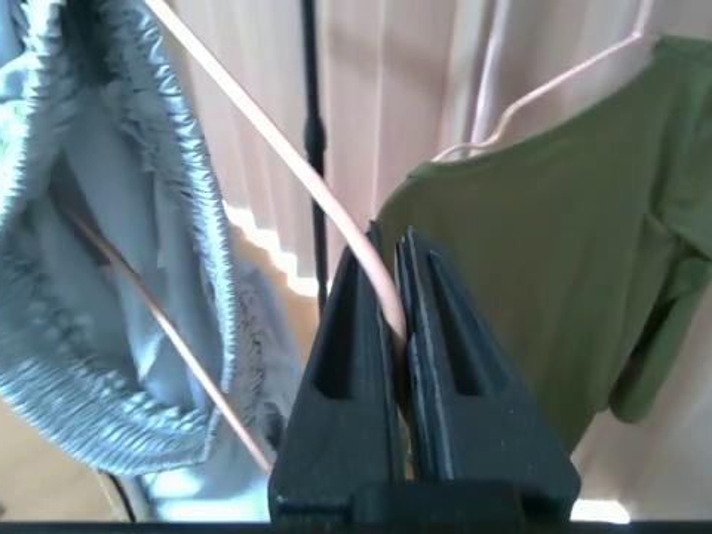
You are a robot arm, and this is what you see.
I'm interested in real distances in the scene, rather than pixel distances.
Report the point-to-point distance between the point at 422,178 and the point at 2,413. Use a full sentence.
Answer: The direct distance between the point at 422,178 and the point at 2,413 works out to 1499 mm.
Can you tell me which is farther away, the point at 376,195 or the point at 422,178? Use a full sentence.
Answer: Comparing the point at 422,178 and the point at 376,195, the more distant object is the point at 376,195.
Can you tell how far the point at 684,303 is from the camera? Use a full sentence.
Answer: The point at 684,303 lies at roughly 589 mm from the camera.
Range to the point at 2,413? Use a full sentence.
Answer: The point at 2,413 appears at a camera distance of 1317 mm.
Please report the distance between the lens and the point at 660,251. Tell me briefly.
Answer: The point at 660,251 sits 514 mm from the camera.
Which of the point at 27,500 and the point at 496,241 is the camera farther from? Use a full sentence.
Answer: In this photo, of the point at 27,500 and the point at 496,241, the more distant one is the point at 27,500.
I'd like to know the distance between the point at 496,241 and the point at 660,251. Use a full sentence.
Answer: Taking depth into account, the point at 496,241 and the point at 660,251 are 235 mm apart.
